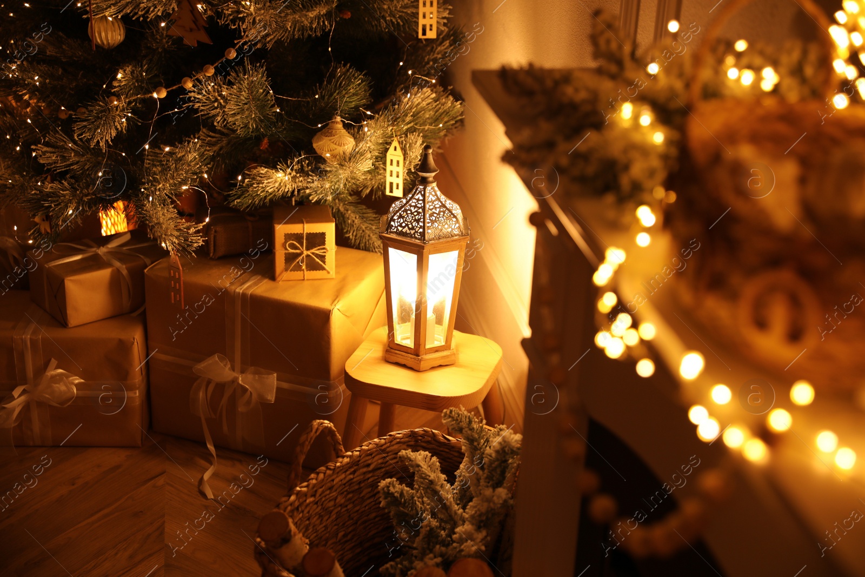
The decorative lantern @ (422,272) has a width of 0.13 meters.
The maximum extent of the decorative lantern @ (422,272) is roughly 0.38 meters.
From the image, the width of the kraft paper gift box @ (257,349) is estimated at 0.42 meters.
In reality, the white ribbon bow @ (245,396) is 0.16 meters wide.
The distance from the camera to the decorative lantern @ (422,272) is 1.47 meters.
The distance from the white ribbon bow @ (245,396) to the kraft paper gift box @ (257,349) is 0.09 meters.
